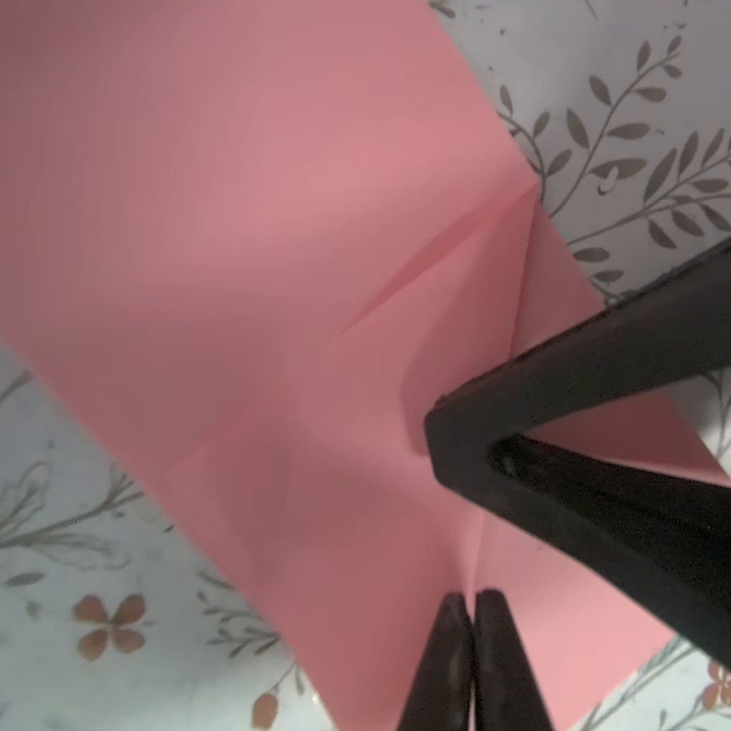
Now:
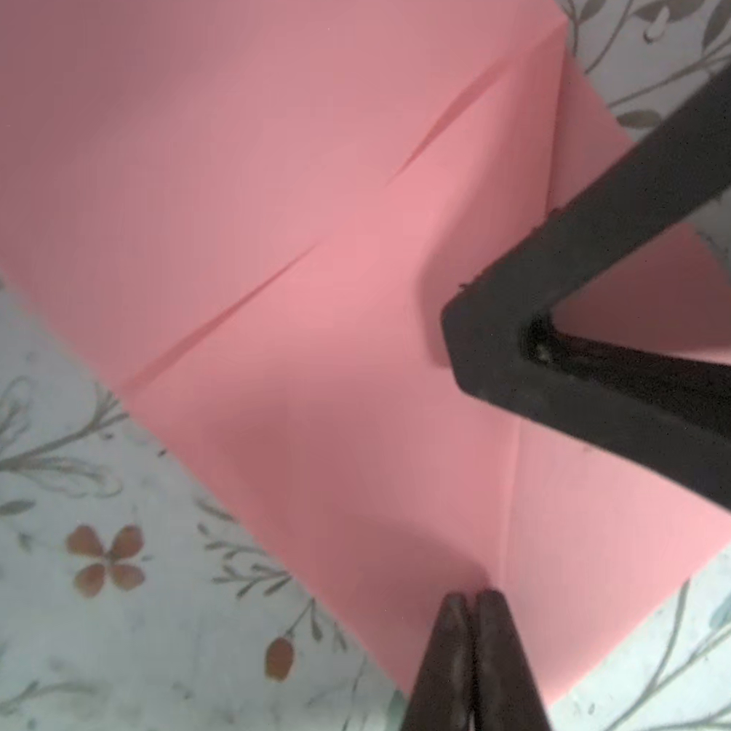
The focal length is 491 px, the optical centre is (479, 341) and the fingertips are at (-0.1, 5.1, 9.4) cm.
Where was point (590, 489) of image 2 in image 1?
[543, 574]
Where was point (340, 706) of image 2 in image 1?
out of view
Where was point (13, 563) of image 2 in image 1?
[19, 630]
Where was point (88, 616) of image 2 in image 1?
[88, 677]
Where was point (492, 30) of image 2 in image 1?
[474, 185]
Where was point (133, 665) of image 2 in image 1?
[128, 721]
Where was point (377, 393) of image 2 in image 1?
[364, 478]
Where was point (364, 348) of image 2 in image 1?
[355, 440]
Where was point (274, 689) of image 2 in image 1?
out of view
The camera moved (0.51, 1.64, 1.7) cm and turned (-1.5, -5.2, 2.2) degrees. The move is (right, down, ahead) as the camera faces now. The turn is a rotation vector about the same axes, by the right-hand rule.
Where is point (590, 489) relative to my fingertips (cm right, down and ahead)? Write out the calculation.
Same point in image 1: (543, 574)
Lens distortion: small, but non-square pixels can throw off triangulation
Estimated depth ≈ 9.8 cm
Right of the camera ≈ 2.3 cm
Down from the camera ≈ 2.8 cm
From the fingertips = (right, down, depth) − fingertips = (2.3, 2.8, 9.8) − (-0.1, 5.1, 9.4) = (2.4, -2.3, 0.4) cm
Would closing now pinch that exact spot? no
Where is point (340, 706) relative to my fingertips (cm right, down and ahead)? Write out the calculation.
Same point in image 1: out of view, so can't triangulate
Estimated depth ≈ 9.7 cm
Right of the camera ≈ -2.7 cm
Down from the camera ≈ 6.8 cm
From the fingertips = (right, down, depth) − fingertips = (-2.7, 6.8, 9.7) − (-0.1, 5.1, 9.4) = (-2.6, 1.7, 0.3) cm
Would closing now pinch that exact spot? maybe
